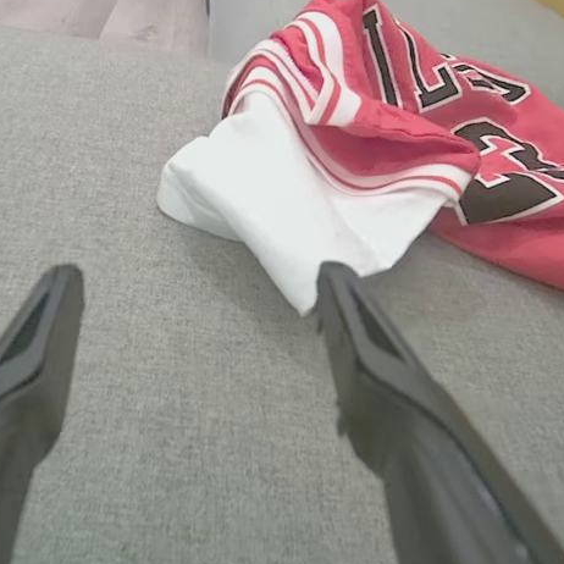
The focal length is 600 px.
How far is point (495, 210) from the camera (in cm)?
25.4
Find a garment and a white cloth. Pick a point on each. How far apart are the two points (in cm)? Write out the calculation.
Garment: at (377, 136), depth ≈ 23.8 cm
White cloth: at (242, 184), depth ≈ 21.8 cm
Gap across the image ≈ 5.9 cm
Depth gap = 23.8 − 21.8 = 2.0 cm
Total distance = √(gap across the image² + depth gap²) = √(5.9² + 2.0²) = 6.2 cm
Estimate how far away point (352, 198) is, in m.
0.24
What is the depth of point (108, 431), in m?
0.17
